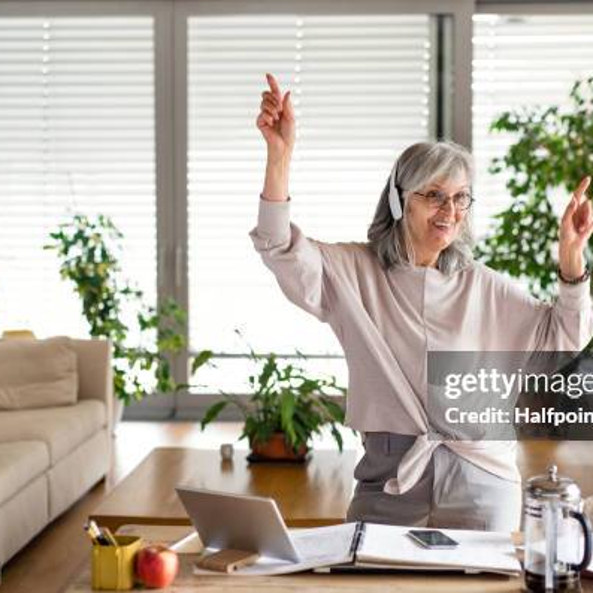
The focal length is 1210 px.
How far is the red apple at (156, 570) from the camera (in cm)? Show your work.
Opposite edges: (133, 567), (178, 567)
Actual span across the view ≈ 7.9 cm
Span in pixels = 178 − 133 = 45 px
Depth = focal length × actual span / span in pixels = 1210 × 7.9 / 45 = 212.4 cm
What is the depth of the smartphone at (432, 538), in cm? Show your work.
Opposite edges: (409, 538), (456, 541)
Actual span across the view ≈ 8.8 cm
Span in pixels = √((456 − 409)² + (541 − 538)²) = 47 px
Depth = focal length × actual span / span in pixels = 1210 × 8.8 / 47 = 226.6 cm
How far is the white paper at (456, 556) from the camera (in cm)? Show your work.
Opposite edges: (357, 545), (517, 555)
Actual span across the view ≈ 29.7 cm
Span in pixels = √((517 − 357)² + (555 − 545)²) = 160 px
Depth = focal length × actual span / span in pixels = 1210 × 29.7 / 160 = 224.6 cm
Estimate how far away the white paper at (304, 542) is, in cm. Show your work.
Opposite edges: (220, 573), (353, 558)
Actual span across the view ≈ 25.0 cm
Span in pixels = √((353 − 220)² + (573 − 558)²) = 134 px
Depth = focal length × actual span / span in pixels = 1210 × 25.0 / 134 = 225.7 cm
